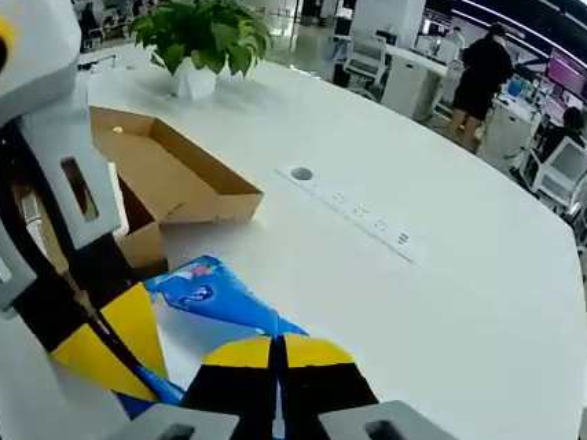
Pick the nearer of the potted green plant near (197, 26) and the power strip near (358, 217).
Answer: the power strip
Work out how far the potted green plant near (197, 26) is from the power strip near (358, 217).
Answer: 565 millimeters
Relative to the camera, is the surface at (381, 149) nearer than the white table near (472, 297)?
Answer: no
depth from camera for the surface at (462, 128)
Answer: 2200 millimeters
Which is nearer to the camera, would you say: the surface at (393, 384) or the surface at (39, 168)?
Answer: the surface at (39, 168)
